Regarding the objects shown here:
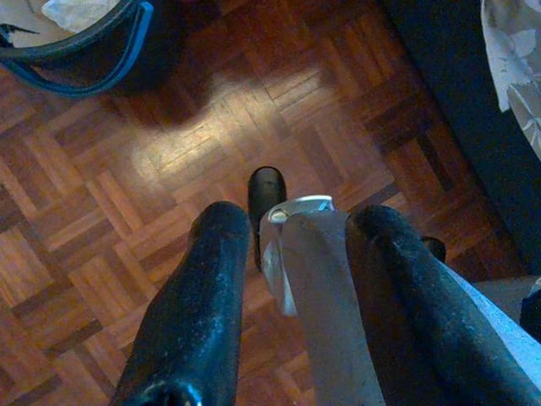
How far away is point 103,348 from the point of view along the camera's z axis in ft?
2.163

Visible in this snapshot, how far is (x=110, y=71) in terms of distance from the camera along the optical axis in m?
0.406

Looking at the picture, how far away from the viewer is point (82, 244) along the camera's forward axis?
2.104ft

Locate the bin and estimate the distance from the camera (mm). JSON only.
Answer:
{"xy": [77, 43], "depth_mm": 330}

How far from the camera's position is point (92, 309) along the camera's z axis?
652 millimetres

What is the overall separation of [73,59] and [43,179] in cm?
36.1

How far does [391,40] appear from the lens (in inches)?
24.93

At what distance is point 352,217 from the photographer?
10.4 cm

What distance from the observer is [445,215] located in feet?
2.191

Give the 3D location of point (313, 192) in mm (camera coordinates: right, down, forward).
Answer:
(82, -19, 650)

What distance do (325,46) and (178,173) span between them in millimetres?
359

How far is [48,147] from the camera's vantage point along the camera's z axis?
624mm

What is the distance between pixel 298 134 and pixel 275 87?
0.095 m

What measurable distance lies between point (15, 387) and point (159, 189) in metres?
0.474

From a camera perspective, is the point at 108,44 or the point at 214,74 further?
the point at 214,74

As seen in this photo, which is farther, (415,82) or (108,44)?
(415,82)

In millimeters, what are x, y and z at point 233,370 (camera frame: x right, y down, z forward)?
(-7, 31, 63)

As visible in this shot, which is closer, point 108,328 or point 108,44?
point 108,44
